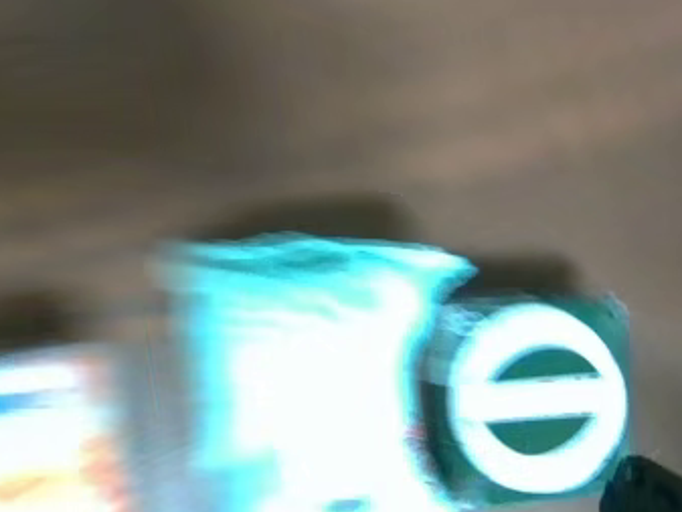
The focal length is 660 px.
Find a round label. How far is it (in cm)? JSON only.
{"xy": [523, 330], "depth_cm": 20.6}
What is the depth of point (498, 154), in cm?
23.3
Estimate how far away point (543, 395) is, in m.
0.206
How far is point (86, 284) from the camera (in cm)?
20.2
